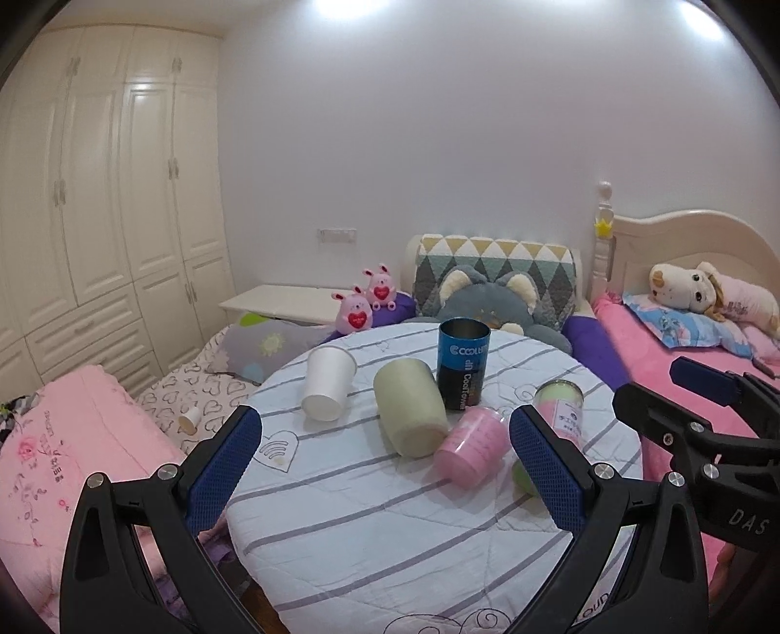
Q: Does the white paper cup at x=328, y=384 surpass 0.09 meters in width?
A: no
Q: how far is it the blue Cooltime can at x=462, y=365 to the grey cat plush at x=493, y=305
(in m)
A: About 0.718 meters apart.
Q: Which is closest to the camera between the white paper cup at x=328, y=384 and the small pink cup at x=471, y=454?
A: The small pink cup is nearer the lens.
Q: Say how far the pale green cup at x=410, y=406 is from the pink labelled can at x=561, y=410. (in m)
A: I get 0.163 meters.
